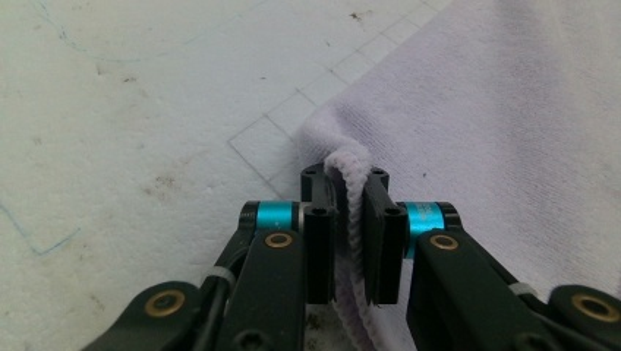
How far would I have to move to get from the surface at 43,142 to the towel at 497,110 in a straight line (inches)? 7.3 in
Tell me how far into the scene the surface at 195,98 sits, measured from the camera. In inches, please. 5.2 in
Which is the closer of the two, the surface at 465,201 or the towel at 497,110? the surface at 465,201
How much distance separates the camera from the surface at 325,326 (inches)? 3.2 in
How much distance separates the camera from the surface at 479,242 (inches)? 3.9 in
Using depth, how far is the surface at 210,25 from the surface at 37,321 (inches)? 5.3 in
